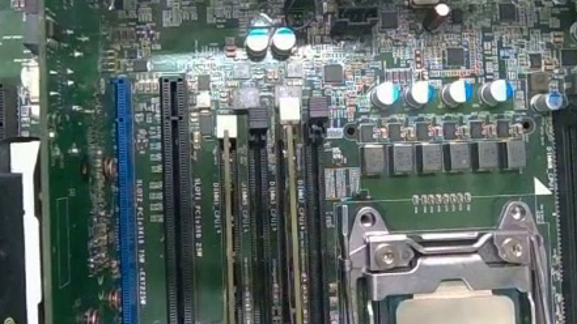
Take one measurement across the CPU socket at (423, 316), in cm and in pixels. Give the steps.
True size ≈ 7.6 cm
Edges: (342, 319), (551, 313)
Size in the image = √((551 − 342)² + (319 − 313)²) = 209 px
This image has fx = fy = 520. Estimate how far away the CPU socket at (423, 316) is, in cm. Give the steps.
Depth = focal length × true size ÷ size in the image = 520 × 7.6 ÷ 209 = 18.9 cm
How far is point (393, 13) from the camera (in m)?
0.192
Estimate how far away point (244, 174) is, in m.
0.186
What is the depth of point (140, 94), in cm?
18.8
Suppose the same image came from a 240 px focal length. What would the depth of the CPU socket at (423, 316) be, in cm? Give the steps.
Depth = focal length × true size ÷ size in the image = 240 × 7.6 ÷ 209 = 8.7 cm
